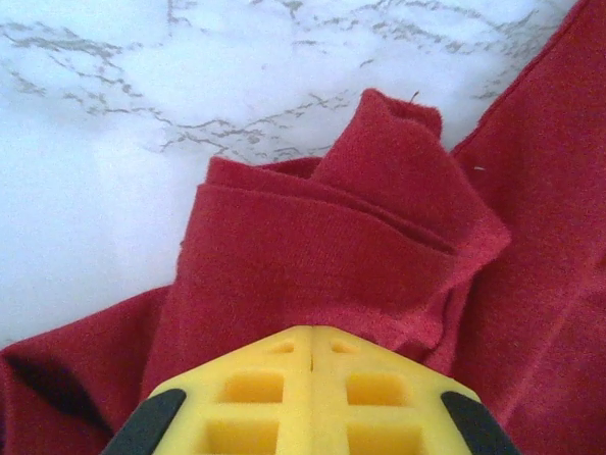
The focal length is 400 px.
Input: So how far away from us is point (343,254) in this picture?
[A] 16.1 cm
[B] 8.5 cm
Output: B
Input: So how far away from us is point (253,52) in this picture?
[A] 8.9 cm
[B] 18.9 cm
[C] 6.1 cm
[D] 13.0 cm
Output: D
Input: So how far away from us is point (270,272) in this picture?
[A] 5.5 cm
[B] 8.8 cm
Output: B
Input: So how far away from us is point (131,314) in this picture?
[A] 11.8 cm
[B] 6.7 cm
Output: A
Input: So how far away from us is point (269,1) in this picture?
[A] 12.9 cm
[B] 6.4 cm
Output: A
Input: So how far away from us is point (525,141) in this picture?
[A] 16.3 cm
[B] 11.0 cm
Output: B
